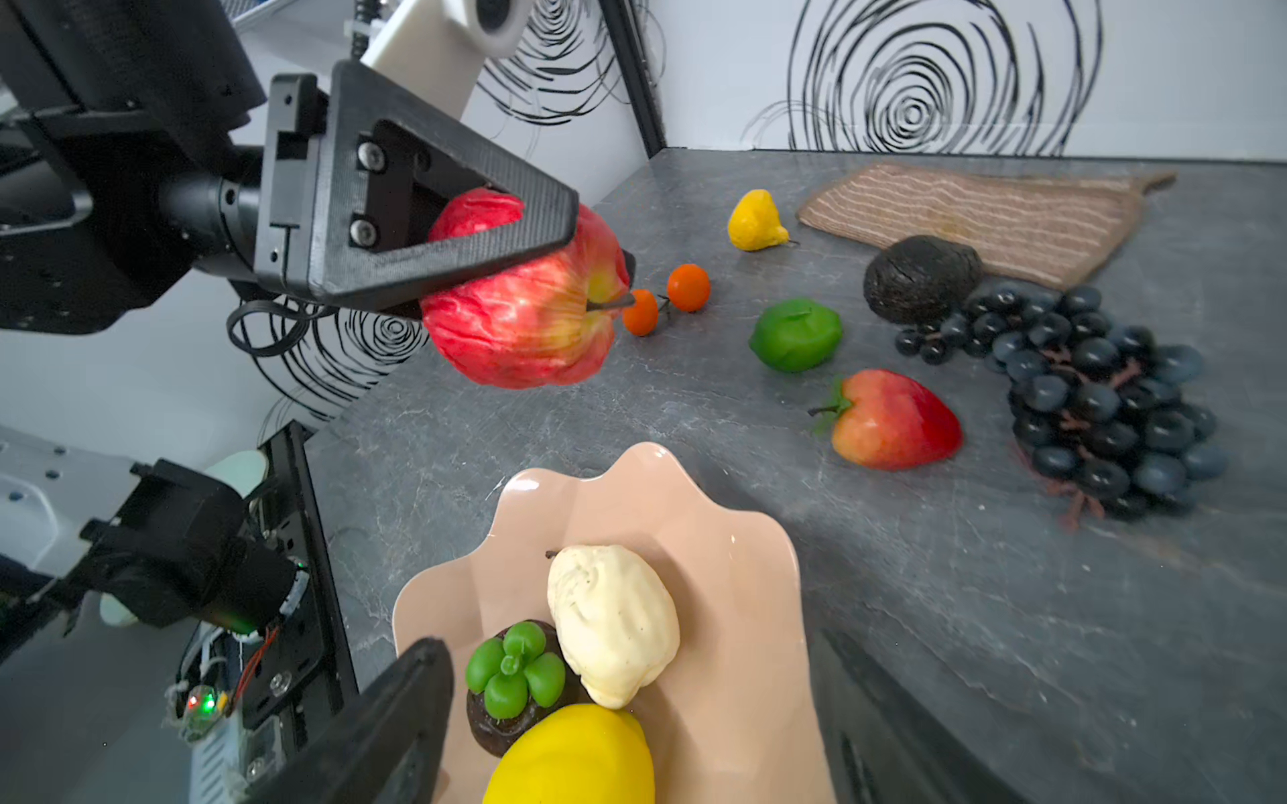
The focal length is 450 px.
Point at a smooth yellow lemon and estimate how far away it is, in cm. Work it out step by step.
Pixel: (583, 760)
Opposite edges: (505, 754), (649, 754)
Span in pixels = 649 - 505 = 144 px
Physical span ~ 6.6 cm
Distance from the camera = focal length * physical span / span in pixels = 450 * 6.6 / 144 = 20.6 cm
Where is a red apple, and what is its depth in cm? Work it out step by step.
Pixel: (895, 431)
Opposite edges: (839, 413), (961, 433)
Span in pixels = sqrt((961 - 839)**2 + (433 - 413)**2) = 124 px
Physical span ~ 7.3 cm
Distance from the camera = focal length * physical span / span in pixels = 450 * 7.3 / 124 = 26.5 cm
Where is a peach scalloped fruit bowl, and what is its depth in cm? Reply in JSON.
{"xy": [726, 713], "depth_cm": 22.4}
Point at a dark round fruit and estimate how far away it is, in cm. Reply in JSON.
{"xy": [1101, 478], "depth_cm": 21.8}
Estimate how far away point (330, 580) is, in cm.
41.1
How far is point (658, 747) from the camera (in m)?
0.23
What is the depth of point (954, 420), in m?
0.28
